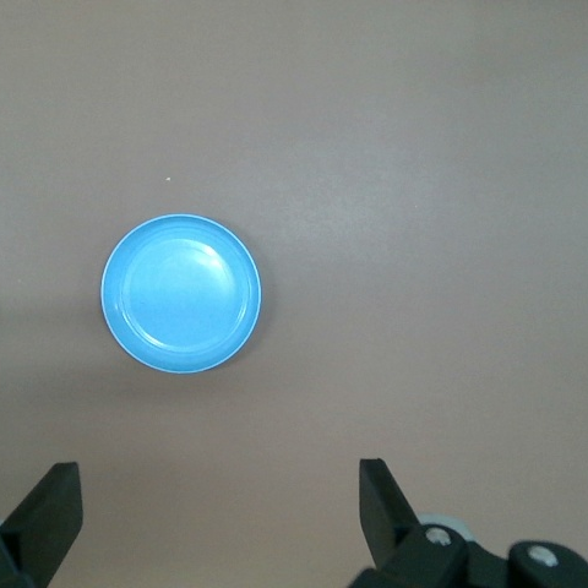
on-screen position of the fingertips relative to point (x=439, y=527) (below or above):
above
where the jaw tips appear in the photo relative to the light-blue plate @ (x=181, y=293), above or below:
below
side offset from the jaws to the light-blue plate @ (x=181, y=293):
left: 7.3 centimetres
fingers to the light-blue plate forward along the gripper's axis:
43.9 centimetres
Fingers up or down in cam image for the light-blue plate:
up
